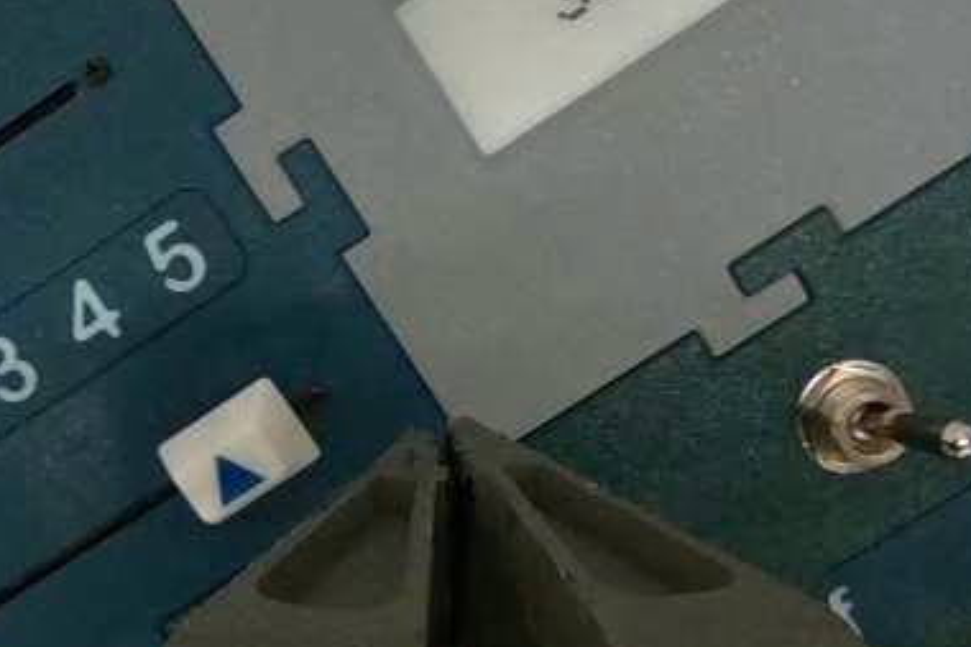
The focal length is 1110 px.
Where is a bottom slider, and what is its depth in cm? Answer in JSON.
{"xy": [238, 448], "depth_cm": 15.2}
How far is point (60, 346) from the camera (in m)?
0.161
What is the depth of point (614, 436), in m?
0.162
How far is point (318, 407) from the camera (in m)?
0.162
